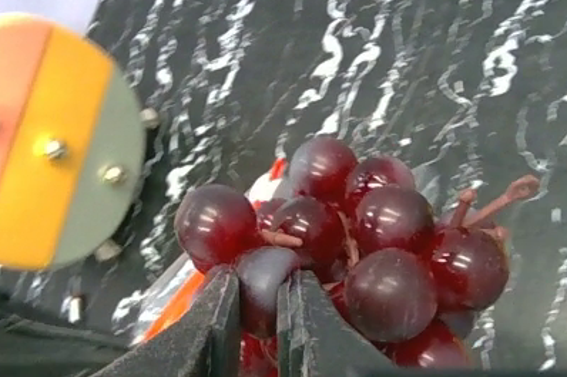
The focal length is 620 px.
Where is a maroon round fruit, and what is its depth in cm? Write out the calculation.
Location: (389, 280)
Edge pixels: (391, 249), (391, 342)
Size in the image = 342 - 249 = 93 px
Physical size ≈ 2.4 cm
Distance from the camera = focal length · physical size / size in the image = 620 · 2.4 / 93 = 16.0 cm
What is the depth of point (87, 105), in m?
0.60
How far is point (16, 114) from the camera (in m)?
0.54
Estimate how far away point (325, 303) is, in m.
0.12
